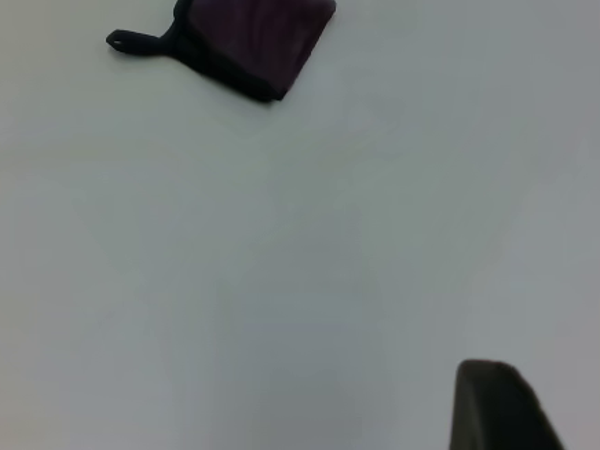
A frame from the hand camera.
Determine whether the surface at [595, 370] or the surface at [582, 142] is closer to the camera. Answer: The surface at [595, 370].
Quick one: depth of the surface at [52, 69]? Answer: Somewhere near 58.2 centimetres.
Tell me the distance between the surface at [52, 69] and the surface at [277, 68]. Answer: Around 16.0 centimetres.
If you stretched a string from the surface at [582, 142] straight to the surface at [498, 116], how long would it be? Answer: ~6.0 centimetres
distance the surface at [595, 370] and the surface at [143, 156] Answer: Around 31.1 centimetres, point to point.
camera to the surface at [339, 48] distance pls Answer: Maybe 62.3 centimetres.
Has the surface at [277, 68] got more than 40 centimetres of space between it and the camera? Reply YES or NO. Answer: YES
